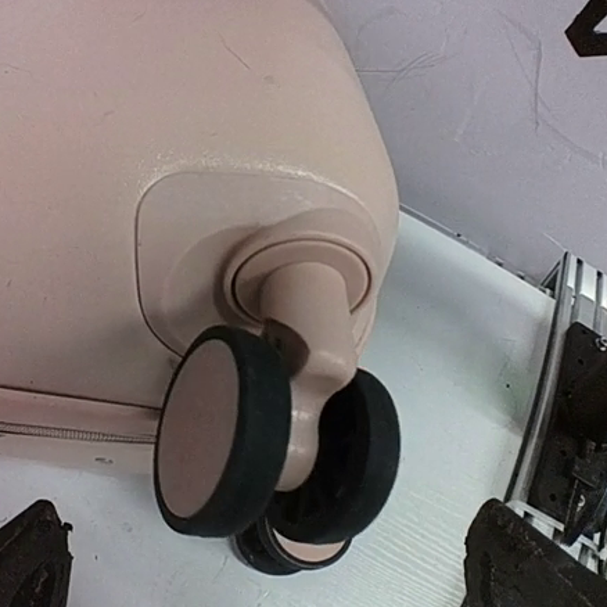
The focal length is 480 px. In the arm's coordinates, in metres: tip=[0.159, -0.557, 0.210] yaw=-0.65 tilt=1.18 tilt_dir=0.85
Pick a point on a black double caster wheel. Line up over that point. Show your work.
Black double caster wheel: pixel (258, 452)
Going straight down, the gripper lands at: (220, 602)
Error right in the image ≈ -0.002 m
Error up in the image ≈ 0.020 m
Image right, in the arm's axes = (cos(yaw), sin(yaw)) = (cos(-0.65), sin(-0.65)) = (0.796, -0.605)
Image up, in the arm's axes = (-sin(yaw), cos(yaw)) = (0.605, 0.796)
Move = error right * image right + error up * image up = -0.002 * (0.796, -0.605) + 0.020 * (0.605, 0.796) = (0.011, 0.017) m
New position = tip + move = (0.159, -0.557) + (0.011, 0.017) = (0.170, -0.540) m
Distance to move = sqrt(0.011^2 + 0.017^2) = 0.02025 m
Lined up before the move (within 0.02 m)? 0.02025 >= 0.02, so no
